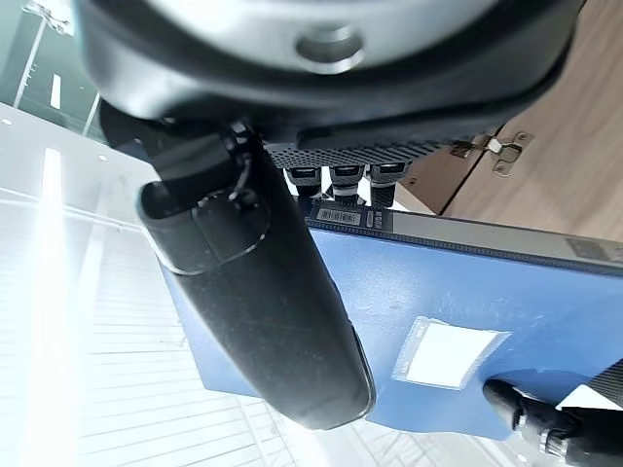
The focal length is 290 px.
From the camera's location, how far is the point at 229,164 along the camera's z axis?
0.050 meters

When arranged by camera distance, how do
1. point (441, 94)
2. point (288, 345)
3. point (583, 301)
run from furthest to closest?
point (583, 301) → point (288, 345) → point (441, 94)

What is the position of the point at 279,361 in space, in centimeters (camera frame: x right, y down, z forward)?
(-0.7, 2.8, 7.0)

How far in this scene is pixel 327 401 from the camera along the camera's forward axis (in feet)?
0.261

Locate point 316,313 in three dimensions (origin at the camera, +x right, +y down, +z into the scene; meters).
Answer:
(0.002, 0.016, 0.067)

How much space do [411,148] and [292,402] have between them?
69 mm

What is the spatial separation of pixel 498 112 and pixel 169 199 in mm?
63

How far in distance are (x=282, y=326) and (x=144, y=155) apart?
43mm

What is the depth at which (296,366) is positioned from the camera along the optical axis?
2.82 inches

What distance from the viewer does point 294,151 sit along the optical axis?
68mm

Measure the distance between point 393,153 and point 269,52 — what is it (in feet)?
0.140

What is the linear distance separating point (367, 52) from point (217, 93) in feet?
0.072

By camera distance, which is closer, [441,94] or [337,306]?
[441,94]

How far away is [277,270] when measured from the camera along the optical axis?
0.194 feet

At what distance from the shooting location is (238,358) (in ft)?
0.225

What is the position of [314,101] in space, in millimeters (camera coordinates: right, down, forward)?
(1, -21, 45)

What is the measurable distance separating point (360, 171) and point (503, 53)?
0.349 feet

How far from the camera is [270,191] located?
57 mm

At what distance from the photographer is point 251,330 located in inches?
2.54

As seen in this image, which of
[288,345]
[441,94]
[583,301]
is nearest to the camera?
[441,94]

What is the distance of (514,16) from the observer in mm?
44

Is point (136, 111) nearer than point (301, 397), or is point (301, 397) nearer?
point (136, 111)

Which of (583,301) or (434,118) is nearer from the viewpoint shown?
(434,118)
